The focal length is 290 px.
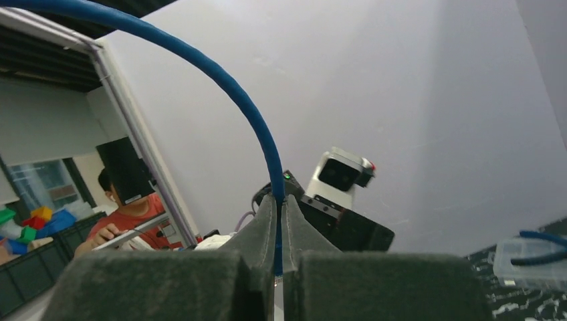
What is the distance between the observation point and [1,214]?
206.3cm

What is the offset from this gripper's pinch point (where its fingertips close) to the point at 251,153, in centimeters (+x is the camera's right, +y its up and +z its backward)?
(-8.2, 4.5, -65.5)

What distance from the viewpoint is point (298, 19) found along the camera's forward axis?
759 mm

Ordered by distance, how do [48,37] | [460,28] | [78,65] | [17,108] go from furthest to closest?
[78,65]
[17,108]
[460,28]
[48,37]

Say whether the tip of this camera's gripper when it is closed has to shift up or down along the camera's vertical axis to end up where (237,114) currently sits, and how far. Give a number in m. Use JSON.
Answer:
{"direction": "up", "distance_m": 0.151}

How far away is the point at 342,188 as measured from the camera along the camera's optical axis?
13.59 inches

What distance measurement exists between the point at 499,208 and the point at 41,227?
2.877 m

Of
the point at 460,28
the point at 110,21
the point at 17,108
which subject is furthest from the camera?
the point at 17,108

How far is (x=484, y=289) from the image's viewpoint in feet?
2.123

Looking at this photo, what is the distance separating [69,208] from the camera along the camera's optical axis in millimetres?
2621

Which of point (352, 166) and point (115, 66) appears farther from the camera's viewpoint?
point (115, 66)

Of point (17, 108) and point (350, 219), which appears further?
point (17, 108)

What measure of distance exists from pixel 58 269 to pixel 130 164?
6.291ft

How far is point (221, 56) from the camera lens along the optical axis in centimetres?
78.5

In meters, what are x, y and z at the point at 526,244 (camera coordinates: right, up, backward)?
(0.562, -0.188, -0.664)

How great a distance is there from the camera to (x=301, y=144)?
80.5 centimetres

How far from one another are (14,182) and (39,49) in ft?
4.455

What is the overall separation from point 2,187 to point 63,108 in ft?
4.081

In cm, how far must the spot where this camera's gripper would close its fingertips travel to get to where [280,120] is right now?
66.4

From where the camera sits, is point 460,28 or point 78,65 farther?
point 78,65

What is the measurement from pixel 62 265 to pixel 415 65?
8.929 ft

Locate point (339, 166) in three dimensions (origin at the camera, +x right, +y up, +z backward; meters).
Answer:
(0.062, -0.004, -0.328)

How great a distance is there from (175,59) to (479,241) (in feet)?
3.207

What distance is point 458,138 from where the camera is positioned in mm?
778

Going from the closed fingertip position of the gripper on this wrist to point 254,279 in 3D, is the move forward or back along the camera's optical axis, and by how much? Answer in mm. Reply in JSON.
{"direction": "back", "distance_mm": 103}

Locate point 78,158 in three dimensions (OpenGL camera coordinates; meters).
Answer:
(-2.242, 0.051, -3.131)

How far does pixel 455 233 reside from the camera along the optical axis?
2.664 feet
